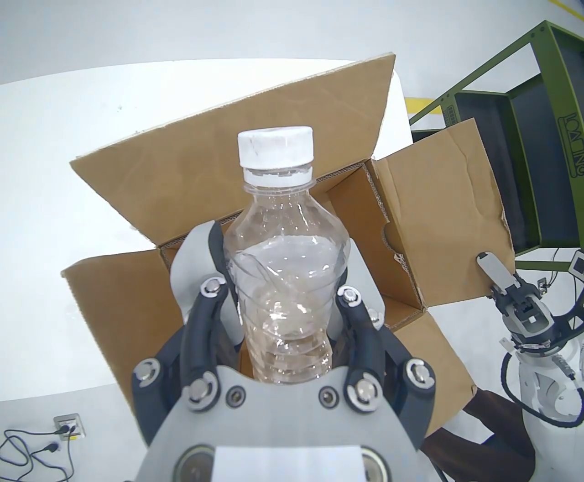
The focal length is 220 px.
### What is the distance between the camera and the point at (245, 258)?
Somewhere near 3.8 inches.

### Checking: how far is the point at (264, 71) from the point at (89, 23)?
~47.5 inches

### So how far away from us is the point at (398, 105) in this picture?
It's 19.9 inches away.

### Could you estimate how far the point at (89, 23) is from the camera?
33.9 inches, roughly.

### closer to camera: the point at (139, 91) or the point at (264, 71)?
The point at (139, 91) is closer to the camera.

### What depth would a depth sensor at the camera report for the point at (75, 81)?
It's roughly 12.1 inches from the lens.

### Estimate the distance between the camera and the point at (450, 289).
Around 11.7 inches.

